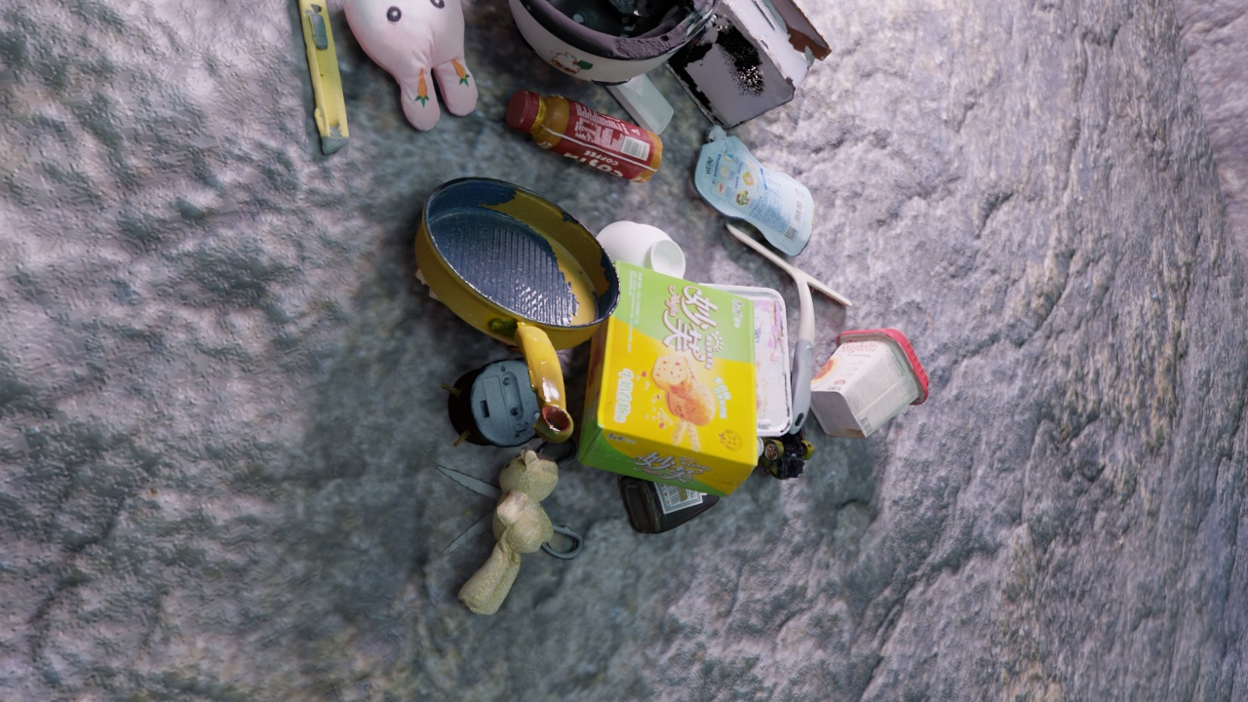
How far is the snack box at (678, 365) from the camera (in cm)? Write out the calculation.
Edge pixels: (666, 275), (668, 485)
Actual size ≈ 20.7 cm
Apparent size = √((668 - 666)² + (485 - 275)²) = 210 px
Focal length ≈ 890 px
Depth = focal length × actual size / apparent size = 890 × 20.7 / 210 = 87.7 cm
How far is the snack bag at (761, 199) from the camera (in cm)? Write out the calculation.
Edge pixels: (698, 153), (811, 234)
Actual size ≈ 17.4 cm
Apparent size = √((811 - 698)² + (234 - 153)²) = 139 px
Depth = focal length × actual size / apparent size = 890 × 17.4 / 139 = 111.4 cm
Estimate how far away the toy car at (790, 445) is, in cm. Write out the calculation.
Edge pixels: (799, 414), (799, 476)
Actual size ≈ 7.5 cm
Apparent size = 476 - 414 = 62 px
Depth = focal length × actual size / apparent size = 890 × 7.5 / 62 = 107.7 cm
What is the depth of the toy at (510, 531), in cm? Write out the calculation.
Edge pixels: (536, 452), (480, 615)
Actual size ≈ 15.8 cm
Apparent size = √((536 - 480)² + (615 - 452)²) = 172 px
Depth = focal length × actual size / apparent size = 890 × 15.8 / 172 = 81.8 cm
